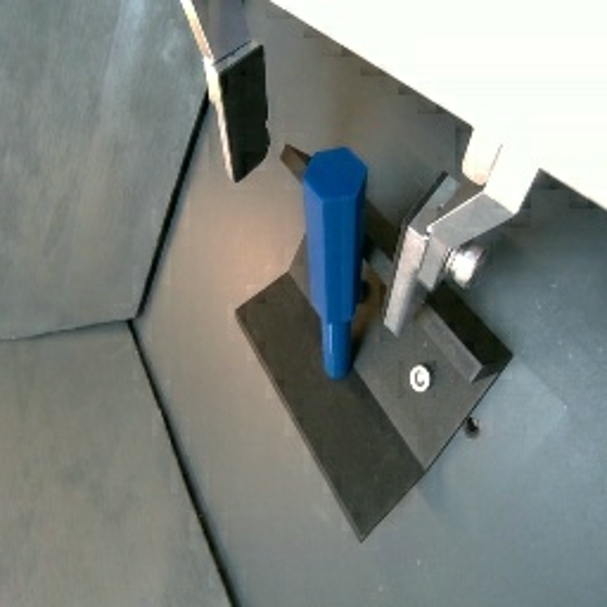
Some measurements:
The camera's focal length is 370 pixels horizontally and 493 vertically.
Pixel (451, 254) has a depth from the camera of 4.0 in.
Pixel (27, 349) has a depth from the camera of 15.7 in.
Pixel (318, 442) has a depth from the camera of 7.3 in.
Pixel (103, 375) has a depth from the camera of 14.6 in.
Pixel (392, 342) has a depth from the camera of 7.5 in.
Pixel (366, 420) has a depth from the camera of 7.5 in.
